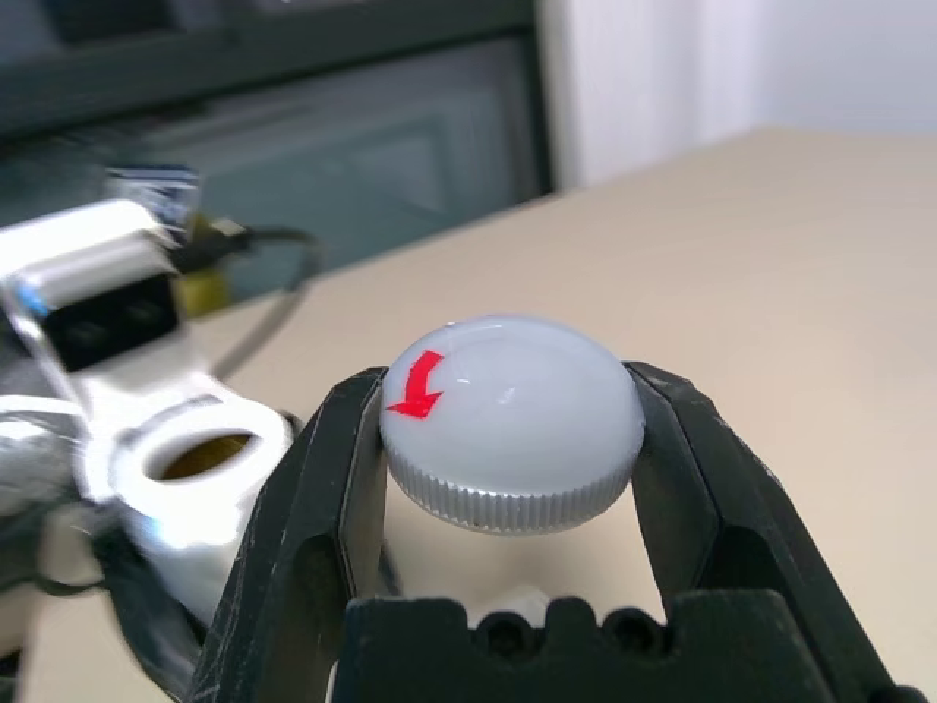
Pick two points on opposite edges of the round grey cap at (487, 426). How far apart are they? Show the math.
Real span ≈ 5.0 cm
Edge pixels: (381, 426), (644, 426)
Apparent span = 644 - 381 = 263 px
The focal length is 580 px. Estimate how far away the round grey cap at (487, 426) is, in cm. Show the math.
Distance = focal length × real span / apparent span = 580 × 5.0 / 263 = 11.0 cm
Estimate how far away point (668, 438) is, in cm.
10.0
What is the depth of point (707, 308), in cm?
56.3
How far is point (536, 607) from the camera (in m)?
0.309
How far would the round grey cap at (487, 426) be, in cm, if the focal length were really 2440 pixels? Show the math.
Distance = focal length × real span / apparent span = 2440 × 5.0 / 263 = 46.4 cm
